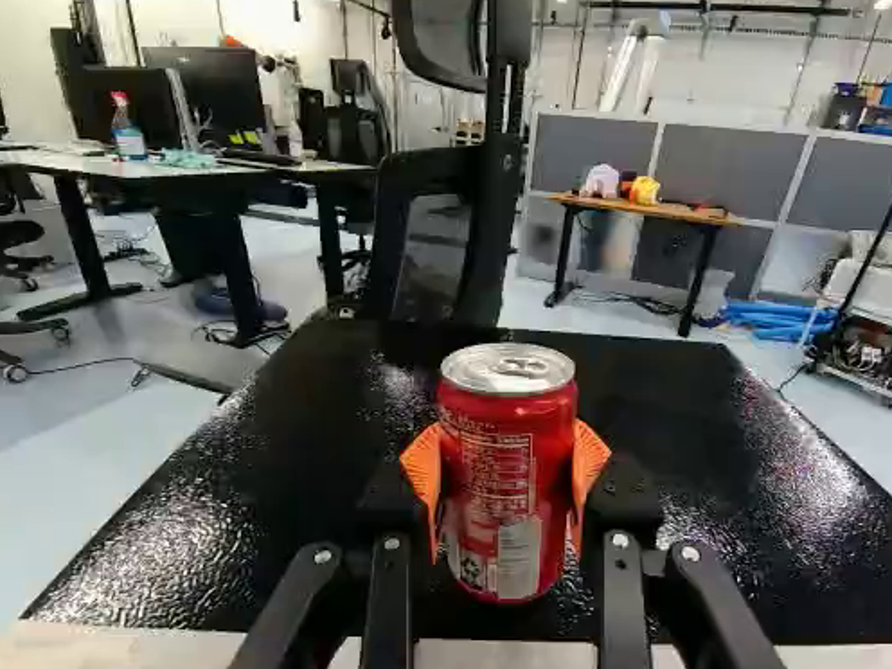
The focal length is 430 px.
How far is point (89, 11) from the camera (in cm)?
288.7
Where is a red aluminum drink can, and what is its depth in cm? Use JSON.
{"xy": [508, 394], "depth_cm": 15.8}
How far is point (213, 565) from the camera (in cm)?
20.2
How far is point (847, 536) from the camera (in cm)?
24.9
